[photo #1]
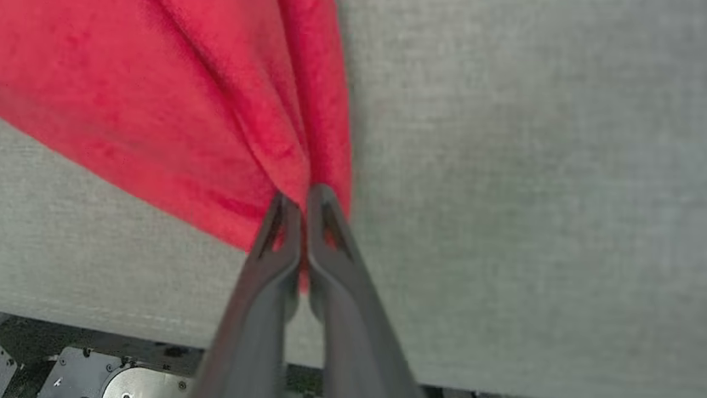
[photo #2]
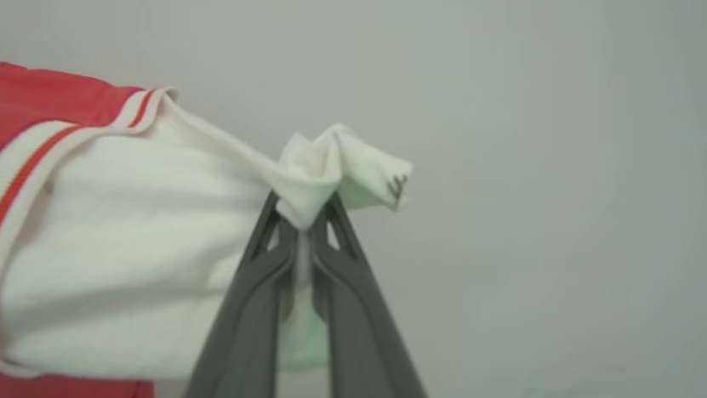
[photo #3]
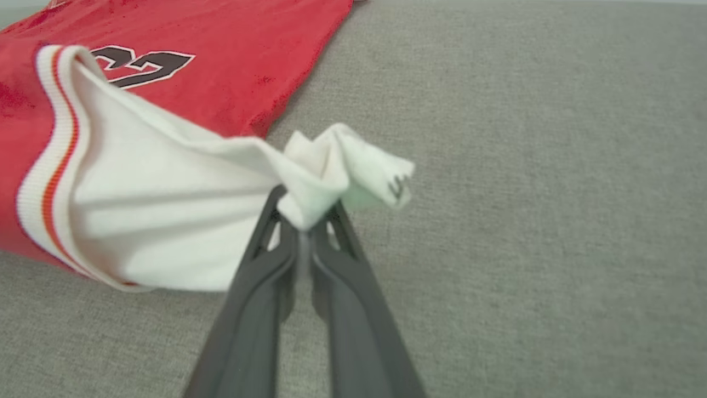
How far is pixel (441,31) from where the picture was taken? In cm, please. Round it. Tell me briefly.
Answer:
That's 31 cm.
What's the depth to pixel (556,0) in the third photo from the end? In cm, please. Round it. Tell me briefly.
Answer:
Maybe 11 cm.
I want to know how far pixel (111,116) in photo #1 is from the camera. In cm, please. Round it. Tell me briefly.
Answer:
Approximately 12 cm.
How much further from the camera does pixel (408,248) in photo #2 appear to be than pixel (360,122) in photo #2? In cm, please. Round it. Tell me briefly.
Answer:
by 6 cm
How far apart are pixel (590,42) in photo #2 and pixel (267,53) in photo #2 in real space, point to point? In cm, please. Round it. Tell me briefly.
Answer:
Best guess: 22 cm.
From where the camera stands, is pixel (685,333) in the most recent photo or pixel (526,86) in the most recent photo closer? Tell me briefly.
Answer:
That's pixel (685,333) in the most recent photo.
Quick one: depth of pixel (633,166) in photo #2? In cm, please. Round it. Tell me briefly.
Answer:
It's 35 cm away.
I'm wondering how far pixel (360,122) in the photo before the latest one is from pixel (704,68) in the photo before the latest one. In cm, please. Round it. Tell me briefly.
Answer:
roughly 25 cm
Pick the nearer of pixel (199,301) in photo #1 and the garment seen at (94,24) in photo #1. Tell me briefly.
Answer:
Closer: the garment seen at (94,24) in photo #1
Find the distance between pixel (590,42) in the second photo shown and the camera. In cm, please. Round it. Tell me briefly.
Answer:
The camera is 30 cm from pixel (590,42) in the second photo shown.
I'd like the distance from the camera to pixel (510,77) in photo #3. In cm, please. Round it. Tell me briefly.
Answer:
Pixel (510,77) in photo #3 sits about 27 cm away.
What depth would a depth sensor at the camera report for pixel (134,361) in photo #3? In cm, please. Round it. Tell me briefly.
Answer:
About 17 cm from the camera.
